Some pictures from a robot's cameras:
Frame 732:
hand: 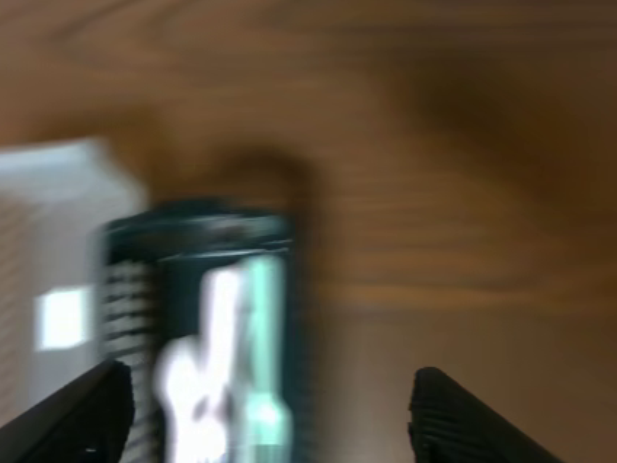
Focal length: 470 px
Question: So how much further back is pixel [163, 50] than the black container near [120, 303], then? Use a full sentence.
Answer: The camera's distance to pixel [163, 50] is greater than its distance to the black container near [120, 303] by 7.7 cm.

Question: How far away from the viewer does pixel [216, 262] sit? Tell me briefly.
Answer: Pixel [216, 262] appears at a camera distance of 36.3 cm.

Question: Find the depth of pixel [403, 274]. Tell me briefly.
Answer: The camera is separated from pixel [403, 274] by 35.6 cm.

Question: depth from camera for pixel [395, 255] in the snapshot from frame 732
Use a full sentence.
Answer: In camera coordinates, pixel [395, 255] in the snapshot from frame 732 has a depth of 35.9 cm.

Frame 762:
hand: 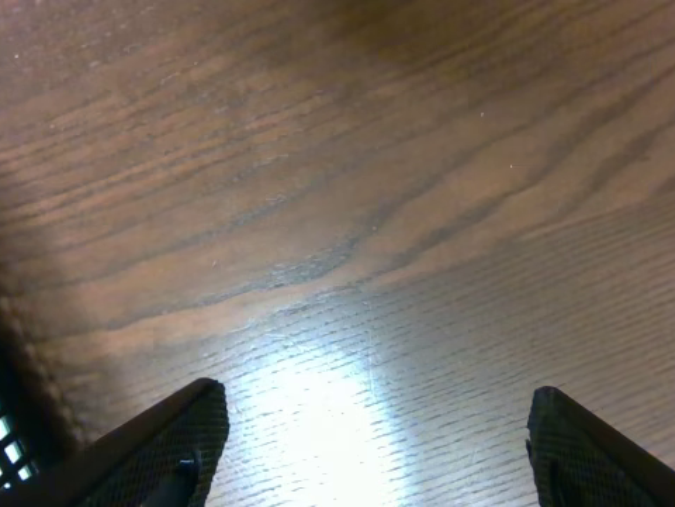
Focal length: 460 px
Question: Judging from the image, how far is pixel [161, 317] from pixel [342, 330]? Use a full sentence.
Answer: Pixel [342, 330] lies at a distance from pixel [161, 317] of about 8.8 cm.

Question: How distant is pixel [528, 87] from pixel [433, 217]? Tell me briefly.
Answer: Pixel [433, 217] and pixel [528, 87] are 7.1 cm apart.

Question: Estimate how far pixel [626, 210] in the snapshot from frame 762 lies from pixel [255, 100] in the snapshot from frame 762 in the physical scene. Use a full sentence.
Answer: A string stretched from pixel [255, 100] in the snapshot from frame 762 to pixel [626, 210] in the snapshot from frame 762 would measure 17.7 cm.

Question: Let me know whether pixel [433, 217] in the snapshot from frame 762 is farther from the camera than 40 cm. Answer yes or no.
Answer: no

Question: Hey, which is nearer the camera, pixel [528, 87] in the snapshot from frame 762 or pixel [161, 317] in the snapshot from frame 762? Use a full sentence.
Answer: Comparing pixel [528, 87] in the snapshot from frame 762 and pixel [161, 317] in the snapshot from frame 762, the smaller distance from the camera belongs to pixel [528, 87] in the snapshot from frame 762.

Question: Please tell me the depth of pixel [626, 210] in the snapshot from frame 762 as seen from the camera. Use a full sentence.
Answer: Pixel [626, 210] in the snapshot from frame 762 lies at roughly 20.1 cm from the camera.

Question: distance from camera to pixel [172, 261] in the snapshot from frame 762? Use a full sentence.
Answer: The distance between the camera and pixel [172, 261] in the snapshot from frame 762 comes out to 22.2 cm.

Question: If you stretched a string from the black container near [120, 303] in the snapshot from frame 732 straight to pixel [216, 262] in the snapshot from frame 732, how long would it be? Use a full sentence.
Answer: The actual distance between the black container near [120, 303] in the snapshot from frame 732 and pixel [216, 262] in the snapshot from frame 732 is close to 7.8 cm.

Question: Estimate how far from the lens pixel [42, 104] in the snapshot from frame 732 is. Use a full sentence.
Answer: The range from the camera to pixel [42, 104] in the snapshot from frame 732 is 40.4 cm.

